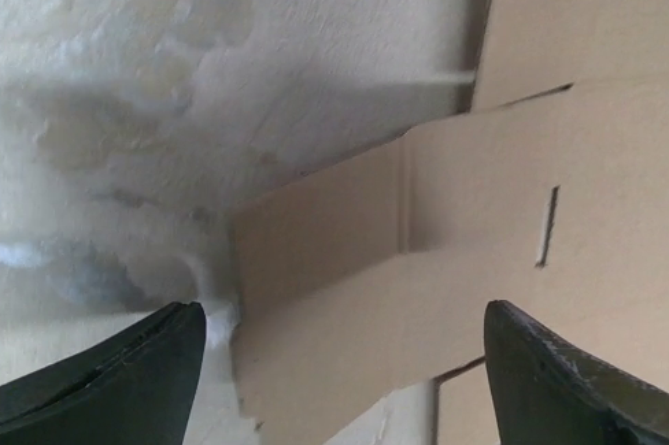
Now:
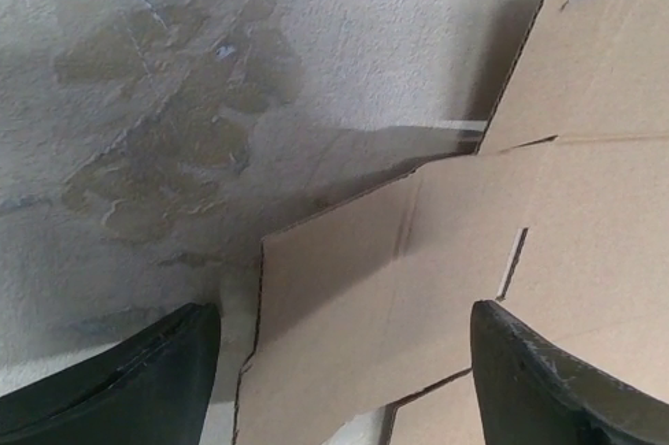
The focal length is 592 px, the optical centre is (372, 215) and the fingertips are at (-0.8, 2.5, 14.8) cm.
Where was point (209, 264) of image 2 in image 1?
[144, 207]
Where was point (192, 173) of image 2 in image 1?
[131, 102]
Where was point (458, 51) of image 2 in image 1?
out of view
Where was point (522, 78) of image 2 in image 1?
[505, 24]
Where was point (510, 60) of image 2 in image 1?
[484, 5]
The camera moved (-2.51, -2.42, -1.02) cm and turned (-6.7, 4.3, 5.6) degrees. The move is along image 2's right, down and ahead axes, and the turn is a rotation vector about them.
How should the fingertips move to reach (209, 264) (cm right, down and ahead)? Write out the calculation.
Same point in image 1: (144, 207)
Lens distortion: small
With the camera's turn undone = (144, 207) rotated by (6.7, -4.3, -5.6) degrees = (87, 162)
Disparity in x = 87 − 209 = -122 px
Pixels from centre = 87 − 372 = -285 px
Depth = (focal length × move right − pixels from centre × move ahead) ÷ disparity = (592 × (-2.51) − (-285) × (-1.02)) ÷ (-122) = (-1485.92 − 290.7) ÷ (-122) = -1776.62 ÷ (-122) = 14.6 cm
Right of the camera = (x − centre x) × depth ÷ focal length = (209 − 372) × 14.6 ÷ 592 = -4.0 cm
Down from the camera = (y − centre y) × depth ÷ focal length = (264 − 215) × 14.6 ÷ 592 = 1.2 cm
Offset = (right, down, depth) − fingertips = (-4.0, 1.2, 14.6) − (-0.8, 2.5, 14.8) = (-3.2, -1.3, -0.2) cm
Between the fingers? maybe
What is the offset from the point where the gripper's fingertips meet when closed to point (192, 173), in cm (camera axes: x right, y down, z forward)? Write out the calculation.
Same point in image 1: (131, 102)
Lens distortion: small
With the camera's turn undone = (131, 102) rotated by (6.7, -4.3, -5.6) degrees = (56, 51)
Disparity in x = 56 − 192 = -136 px
Pixels from centre = 56 − 372 = -316 px
Depth = (focal length × move right − pixels from centre × move ahead) ÷ disparity = (592 × (-2.51) − (-316) × (-1.02)) ÷ (-136) = (-1485.92 − 322.32) ÷ (-136) = -1808.24 ÷ (-136) = 13.3 cm
Right of the camera = (x − centre x) × depth ÷ focal length = (192 − 372) × 13.3 ÷ 592 = -4.0 cm
Down from the camera = (y − centre y) × depth ÷ focal length = (173 − 215) × 13.3 ÷ 592 = -0.9 cm
Offset = (right, down, depth) − fingertips = (-4.0, -0.9, 13.3) − (-0.8, 2.5, 14.8) = (-3.2, -3.4, -1.5) cm
Between the fingers? no
